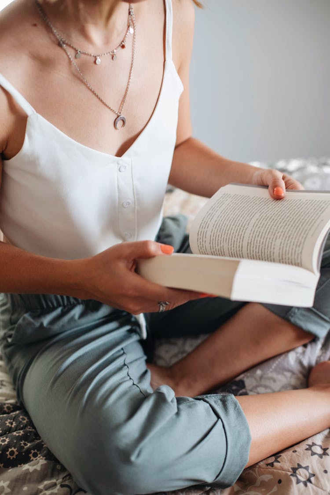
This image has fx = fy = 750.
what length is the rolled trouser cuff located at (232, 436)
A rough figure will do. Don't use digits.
Sixteen centimetres
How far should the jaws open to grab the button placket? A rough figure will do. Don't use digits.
Three centimetres
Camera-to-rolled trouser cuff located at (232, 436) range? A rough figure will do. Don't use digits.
One hundred thirty-six centimetres
